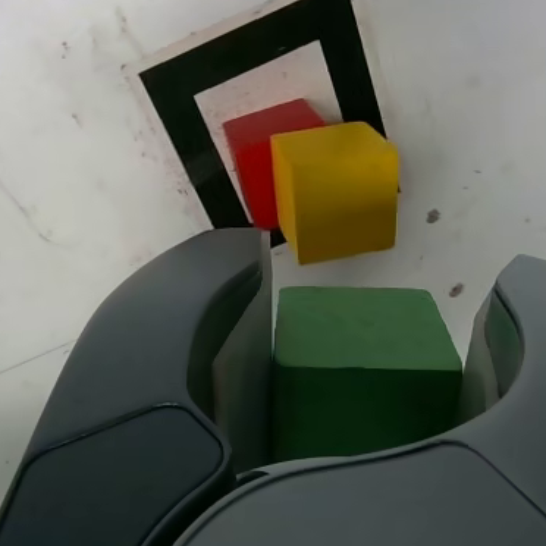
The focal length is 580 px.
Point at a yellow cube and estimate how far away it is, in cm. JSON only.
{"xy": [336, 173], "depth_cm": 20.6}
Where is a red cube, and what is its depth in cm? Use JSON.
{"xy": [248, 134], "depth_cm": 25.8}
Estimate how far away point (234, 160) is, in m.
0.264
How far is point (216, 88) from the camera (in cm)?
26.0
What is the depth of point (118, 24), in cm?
23.9
